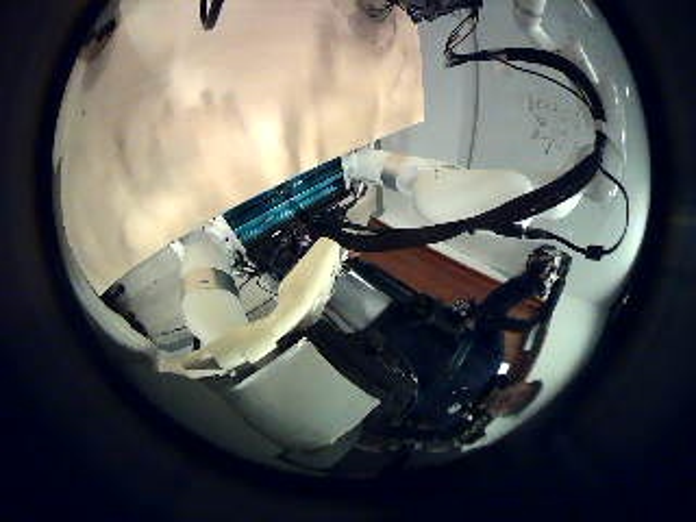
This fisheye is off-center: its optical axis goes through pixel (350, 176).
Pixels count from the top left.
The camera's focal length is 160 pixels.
How much farther off is point 427,94 than point 251,64?
Options: 1562 mm | 771 mm
Answer:
771 mm
Are the camera and point 470,70 less than 1300 mm apart?
Options: Yes | No
Answer:
Yes
Okay, point 483,96 versus point 401,107: which one's closer to the camera?
Options: point 483,96 | point 401,107
Answer:
point 401,107
From this vantage point, how far off is point 351,55?
Options: 521 mm | 328 mm
Answer:
328 mm
